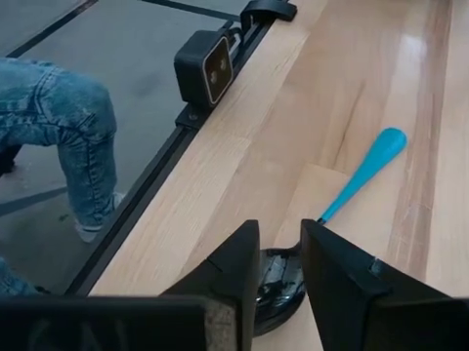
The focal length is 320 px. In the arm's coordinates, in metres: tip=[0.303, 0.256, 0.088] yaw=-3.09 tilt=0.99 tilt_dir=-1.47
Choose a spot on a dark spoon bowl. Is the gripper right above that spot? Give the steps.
Dark spoon bowl: at (275, 283)
Where the gripper would land: (276, 290)
Gap right in the image ≈ 0.000 m
Gap up in the image ≈ 0.004 m
Image right, in the arm's axes = (cos(yaw), sin(yaw)) = (cos(-3.09), sin(-3.09)) = (-0.999, -0.052)
Image up, in the arm's axes = (-sin(yaw), cos(yaw)) = (0.052, -0.999)
Move = gap right × image right + gap up × image up = 0.000 × (-0.999, -0.052) + 0.004 × (0.052, -0.999) = (0.000, -0.004) m
New position = tip + move = (0.303, 0.256) + (0.000, -0.004) = (0.303, 0.252) m
Distance to move = √(0.000² + (-0.004)²) = 0.004 m
Lined up (within 0.02 m)? 0.004 < 0.02, so yes
